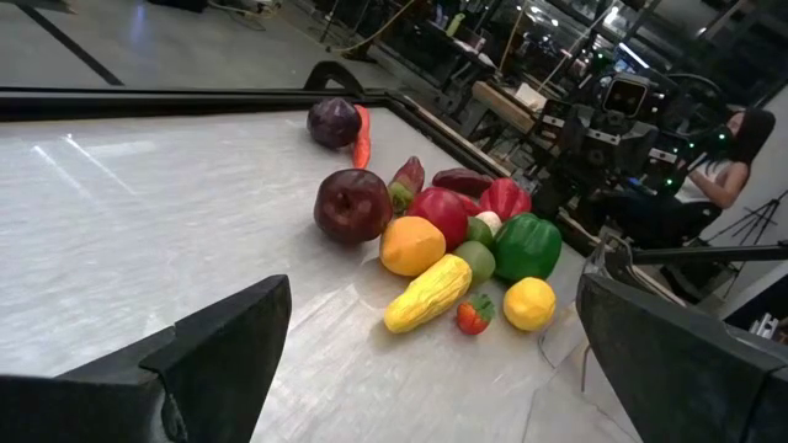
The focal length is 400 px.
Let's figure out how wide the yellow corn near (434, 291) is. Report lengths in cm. About 4 centimetres.
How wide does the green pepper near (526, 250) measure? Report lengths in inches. About 3 inches, judging by the image.
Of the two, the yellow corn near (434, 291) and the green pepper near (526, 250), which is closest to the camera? Closer: the yellow corn
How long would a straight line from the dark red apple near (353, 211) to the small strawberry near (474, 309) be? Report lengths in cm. roughly 14 centimetres
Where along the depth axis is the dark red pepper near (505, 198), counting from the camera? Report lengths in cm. Estimated at 56 centimetres.
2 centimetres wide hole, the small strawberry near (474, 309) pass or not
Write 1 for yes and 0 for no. 0
